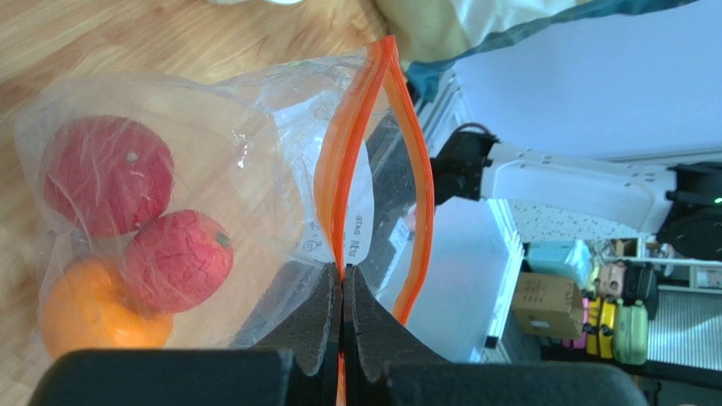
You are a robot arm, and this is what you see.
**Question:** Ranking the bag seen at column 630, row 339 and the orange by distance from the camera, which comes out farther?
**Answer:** The bag.

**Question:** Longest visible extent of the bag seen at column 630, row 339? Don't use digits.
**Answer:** Forty-seven centimetres.

